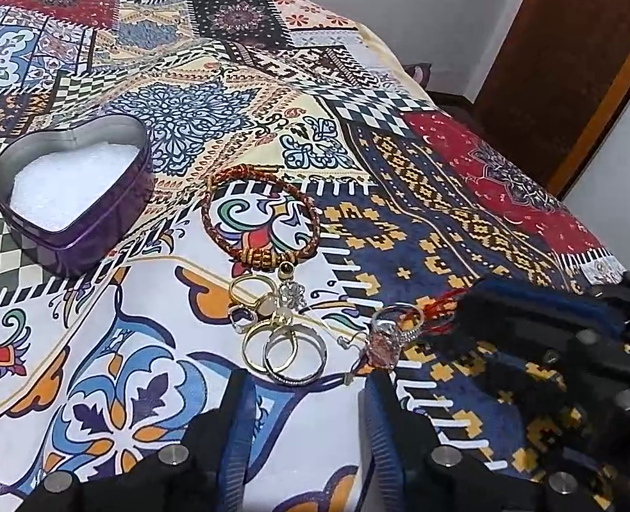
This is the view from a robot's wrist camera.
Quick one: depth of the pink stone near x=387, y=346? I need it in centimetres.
About 14.2 centimetres.
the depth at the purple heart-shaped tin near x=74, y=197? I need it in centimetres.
About 18.0 centimetres.
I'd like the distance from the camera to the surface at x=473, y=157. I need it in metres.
About 0.320 metres.
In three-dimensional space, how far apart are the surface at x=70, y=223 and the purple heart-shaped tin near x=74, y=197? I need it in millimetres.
About 30 millimetres.
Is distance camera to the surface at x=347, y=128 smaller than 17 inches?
Yes.
